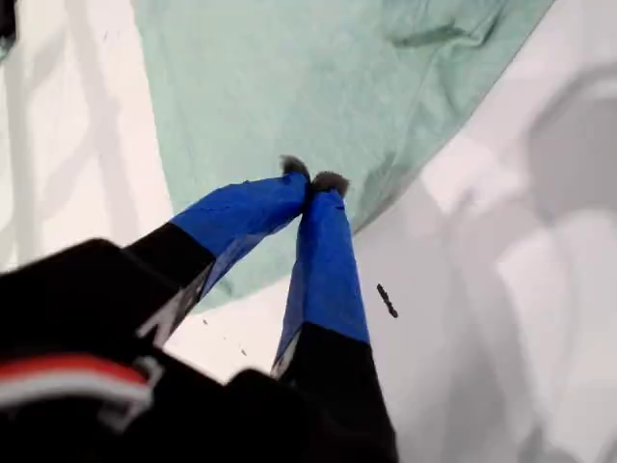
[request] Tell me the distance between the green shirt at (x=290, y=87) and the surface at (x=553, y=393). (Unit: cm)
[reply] distance from the green shirt at (x=290, y=87) to the surface at (x=553, y=393) is roughly 26 centimetres
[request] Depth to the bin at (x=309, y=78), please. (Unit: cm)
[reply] I can't find the bin in this picture.
